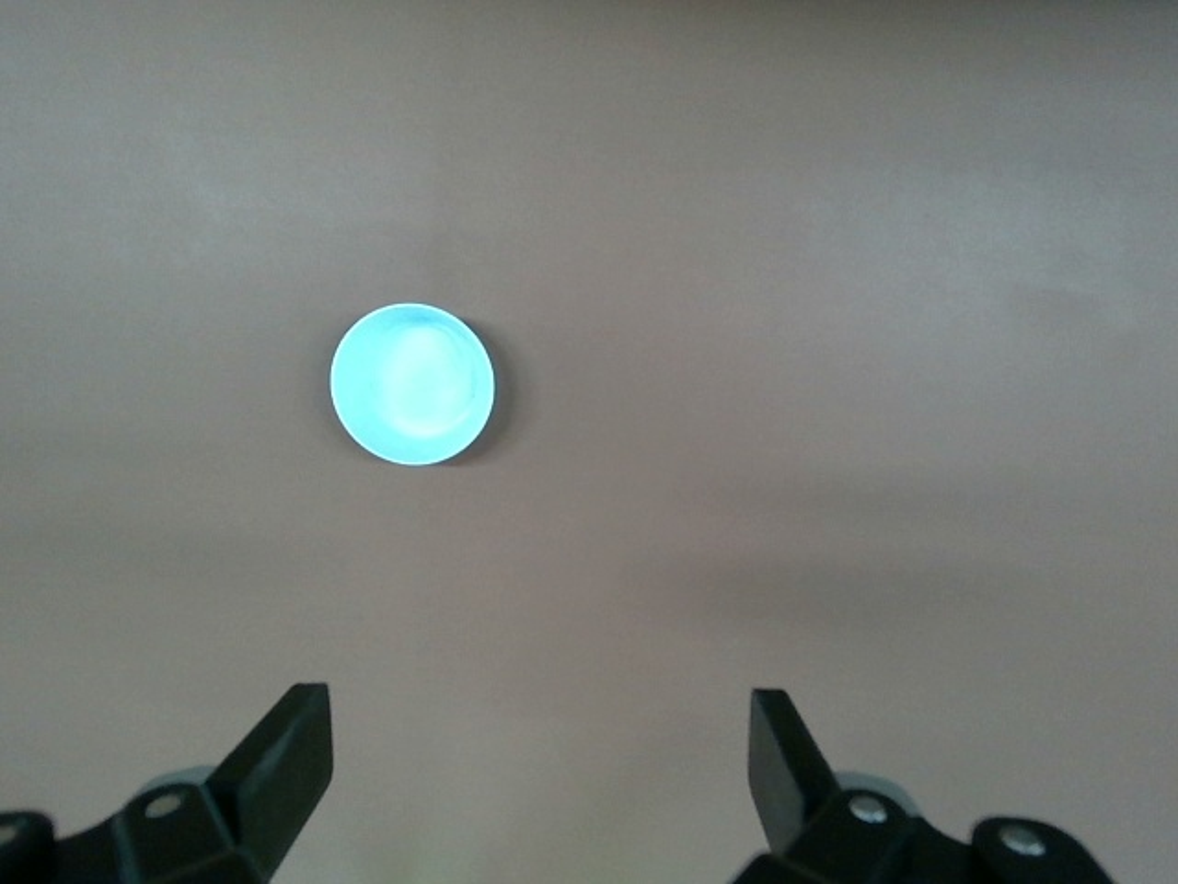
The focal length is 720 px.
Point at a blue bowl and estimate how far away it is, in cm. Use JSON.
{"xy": [411, 383], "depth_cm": 56.4}
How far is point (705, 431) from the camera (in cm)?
58.3
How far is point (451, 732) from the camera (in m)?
0.618
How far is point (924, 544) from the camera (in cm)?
60.5
